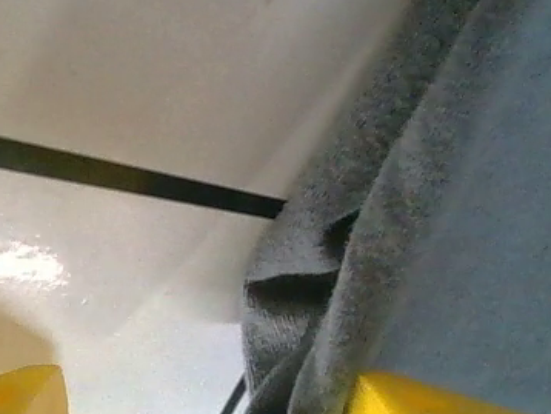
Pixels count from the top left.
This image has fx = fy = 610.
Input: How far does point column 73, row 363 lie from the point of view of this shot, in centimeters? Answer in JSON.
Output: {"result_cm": 9}
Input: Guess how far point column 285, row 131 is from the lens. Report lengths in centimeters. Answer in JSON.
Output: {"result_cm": 10}
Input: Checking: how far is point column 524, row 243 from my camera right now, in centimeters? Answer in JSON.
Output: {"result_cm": 12}
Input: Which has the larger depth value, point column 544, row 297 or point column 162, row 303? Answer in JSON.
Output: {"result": "point column 544, row 297"}
